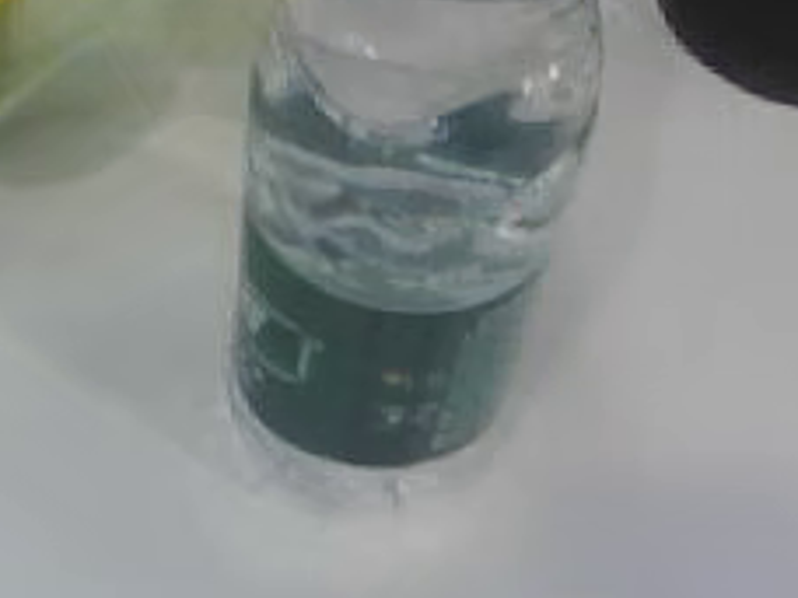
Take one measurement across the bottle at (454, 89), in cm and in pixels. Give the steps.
Actual size ≈ 5.5 cm
Opposite edges: (270, 37), (590, 128)
Size in pixels = √((590 - 270)² + (128 - 37)²) = 333 px
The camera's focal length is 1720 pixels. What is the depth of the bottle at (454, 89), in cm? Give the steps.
Depth = focal length · actual size / size in pixels = 1720 · 5.5 / 333 = 28.4 cm
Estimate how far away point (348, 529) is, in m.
0.370
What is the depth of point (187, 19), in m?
0.438
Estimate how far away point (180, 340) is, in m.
0.391
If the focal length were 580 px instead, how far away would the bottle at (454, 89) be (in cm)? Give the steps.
Depth = focal length · actual size / size in pixels = 580 · 5.5 / 333 = 9.6 cm
